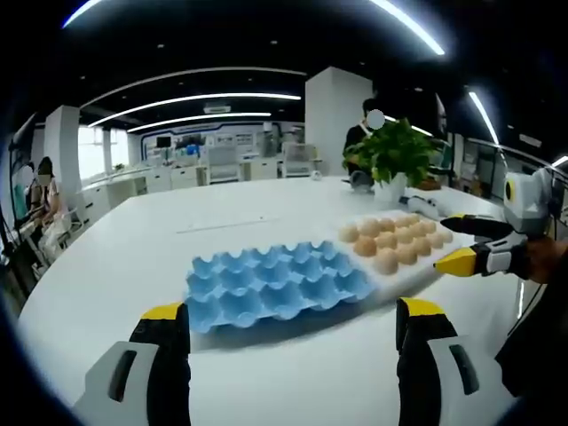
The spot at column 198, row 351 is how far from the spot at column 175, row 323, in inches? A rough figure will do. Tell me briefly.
Around 5 inches, point to point.

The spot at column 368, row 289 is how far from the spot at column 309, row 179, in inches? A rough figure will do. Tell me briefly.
Around 35 inches, point to point.

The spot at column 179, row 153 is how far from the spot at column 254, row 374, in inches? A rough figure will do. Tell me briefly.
Around 220 inches, point to point.

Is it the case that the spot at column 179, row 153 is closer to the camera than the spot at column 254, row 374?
Nope.

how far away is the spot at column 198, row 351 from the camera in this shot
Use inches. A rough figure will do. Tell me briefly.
Estimated at 6 inches.

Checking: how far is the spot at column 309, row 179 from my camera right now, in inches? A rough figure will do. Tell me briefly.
Somewhere near 41 inches.

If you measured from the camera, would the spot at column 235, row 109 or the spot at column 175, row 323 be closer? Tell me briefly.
It's the spot at column 175, row 323.

